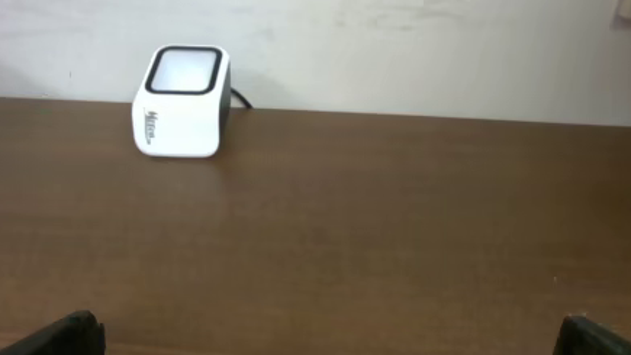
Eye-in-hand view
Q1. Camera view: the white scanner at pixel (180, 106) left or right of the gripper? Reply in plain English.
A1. Confirmed: left.

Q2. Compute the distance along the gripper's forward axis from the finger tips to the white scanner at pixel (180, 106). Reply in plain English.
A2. 39 cm or so.

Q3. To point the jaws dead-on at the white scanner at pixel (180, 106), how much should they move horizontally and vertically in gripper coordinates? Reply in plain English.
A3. The gripper should go 15 cm to the left and 7 cm down.

